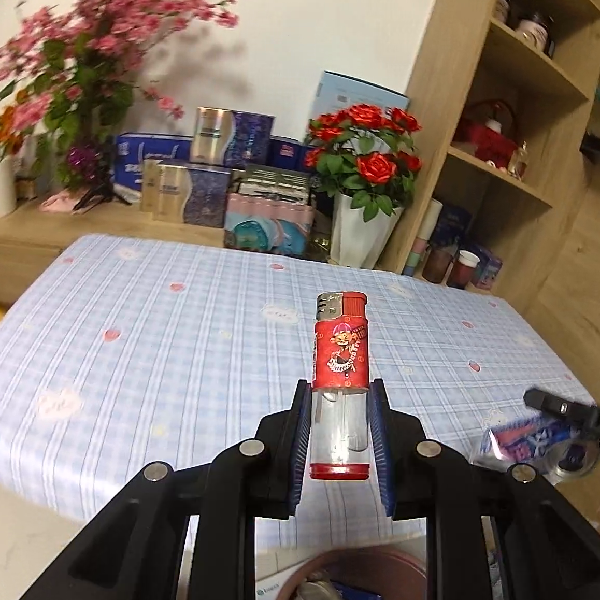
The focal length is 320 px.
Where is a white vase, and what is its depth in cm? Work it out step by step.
Location: (359, 242)
Endpoints: (332, 228), (387, 240)
Size in pixels = √((387 − 332)² + (240 − 228)²) = 56 px
True size ≈ 14.1 cm
Distance from the camera = focal length × true size ÷ size in pixels = 320 × 14.1 ÷ 56 = 80.6 cm
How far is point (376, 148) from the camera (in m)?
0.648
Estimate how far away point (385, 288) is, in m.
0.734
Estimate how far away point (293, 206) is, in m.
0.686
